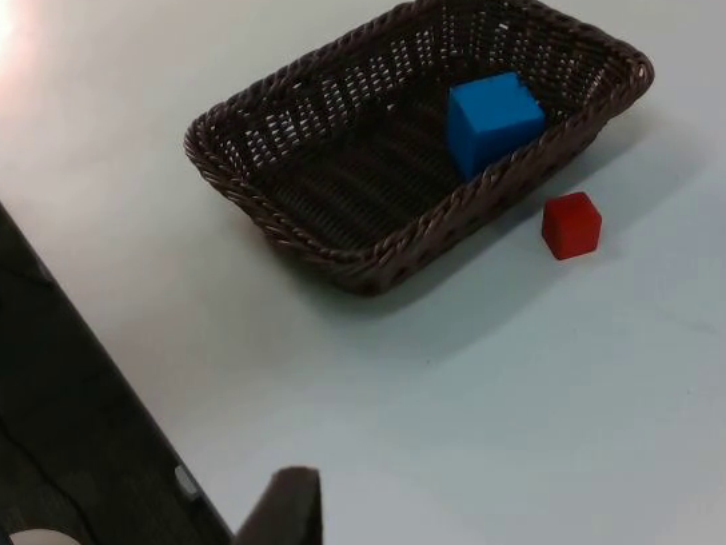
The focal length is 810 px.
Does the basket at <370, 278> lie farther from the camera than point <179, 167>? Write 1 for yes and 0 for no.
0
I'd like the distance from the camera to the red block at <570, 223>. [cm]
About 51.9 cm.
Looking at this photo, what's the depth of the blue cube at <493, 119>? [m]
0.541 m, roughly.
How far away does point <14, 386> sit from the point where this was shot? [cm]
Roughly 139.9 cm from the viewpoint.
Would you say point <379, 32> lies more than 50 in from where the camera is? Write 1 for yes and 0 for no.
0
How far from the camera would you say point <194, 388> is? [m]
It's about 0.482 m away.
